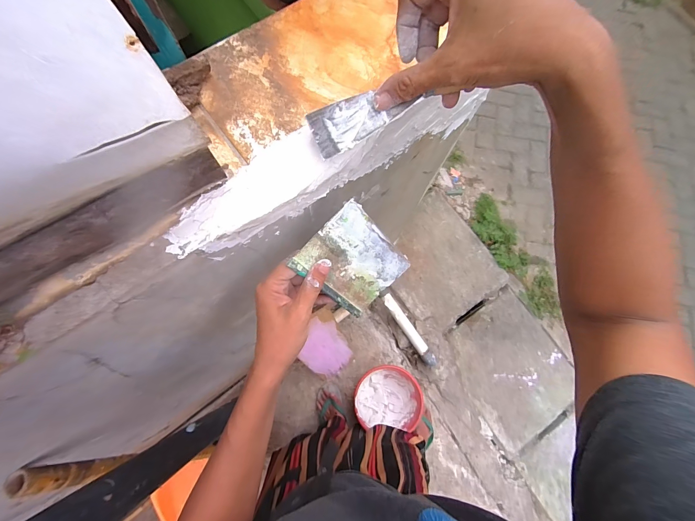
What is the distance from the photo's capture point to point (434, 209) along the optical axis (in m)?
1.460

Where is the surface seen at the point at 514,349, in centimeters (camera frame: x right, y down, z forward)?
(70.8, 37.9, 131.2)

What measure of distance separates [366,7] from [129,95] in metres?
0.260

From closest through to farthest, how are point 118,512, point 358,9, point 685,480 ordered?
point 685,480, point 358,9, point 118,512

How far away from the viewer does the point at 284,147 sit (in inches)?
10.07

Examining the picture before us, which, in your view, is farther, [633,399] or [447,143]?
[447,143]

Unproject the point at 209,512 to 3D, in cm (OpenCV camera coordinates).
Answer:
(-13.0, 23.7, 29.2)

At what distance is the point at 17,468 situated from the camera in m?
0.364

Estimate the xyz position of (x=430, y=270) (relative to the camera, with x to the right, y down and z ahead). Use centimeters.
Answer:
(37.9, 4.5, 141.7)

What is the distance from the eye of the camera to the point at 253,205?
245mm

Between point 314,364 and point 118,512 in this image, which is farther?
point 314,364

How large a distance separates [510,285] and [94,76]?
1.513 meters

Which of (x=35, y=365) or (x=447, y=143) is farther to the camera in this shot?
(x=447, y=143)

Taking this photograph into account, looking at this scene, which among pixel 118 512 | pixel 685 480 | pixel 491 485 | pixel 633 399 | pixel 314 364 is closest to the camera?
pixel 685 480

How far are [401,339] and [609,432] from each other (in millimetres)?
1118

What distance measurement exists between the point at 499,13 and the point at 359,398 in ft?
3.949

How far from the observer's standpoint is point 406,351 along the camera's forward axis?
4.200ft

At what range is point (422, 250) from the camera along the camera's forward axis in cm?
142.2

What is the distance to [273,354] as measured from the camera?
0.944ft

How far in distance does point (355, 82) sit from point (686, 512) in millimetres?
342

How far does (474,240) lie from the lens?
1.419 meters

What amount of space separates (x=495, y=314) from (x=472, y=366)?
0.845 feet

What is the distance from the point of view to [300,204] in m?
0.280
